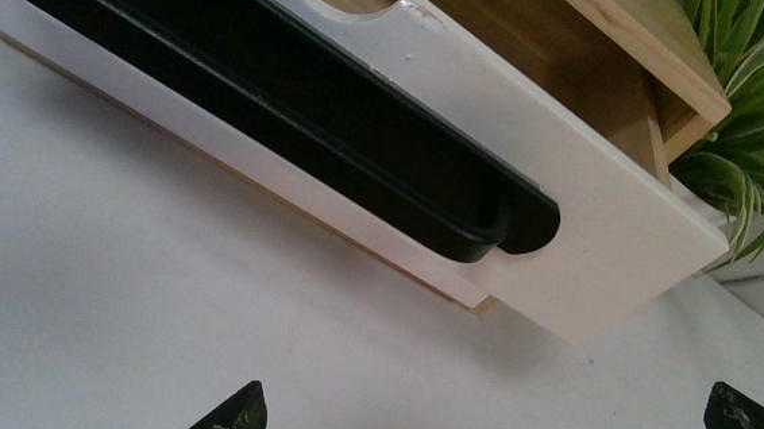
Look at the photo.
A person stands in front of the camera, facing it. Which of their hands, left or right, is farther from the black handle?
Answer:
Left.
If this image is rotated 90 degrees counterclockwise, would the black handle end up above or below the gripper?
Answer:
Below.
